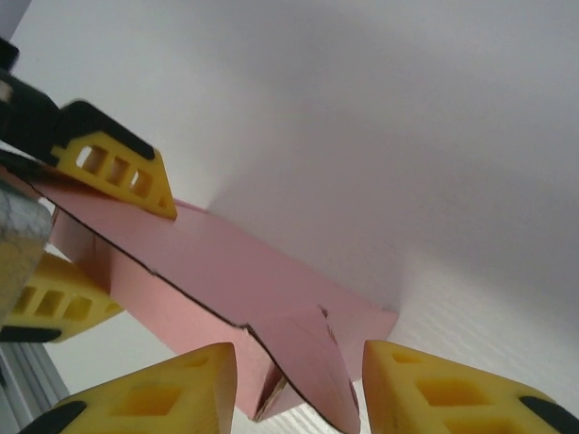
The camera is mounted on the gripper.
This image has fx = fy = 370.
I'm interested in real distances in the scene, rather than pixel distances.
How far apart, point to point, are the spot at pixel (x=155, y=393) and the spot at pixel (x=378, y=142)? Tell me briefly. Somewhere around 18.6 centimeters.
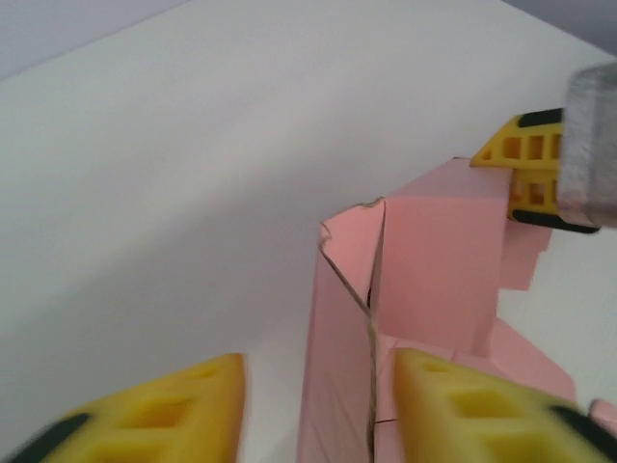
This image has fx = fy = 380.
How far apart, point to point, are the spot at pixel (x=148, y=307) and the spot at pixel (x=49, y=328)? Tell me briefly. Somewhere around 6.8 centimeters.
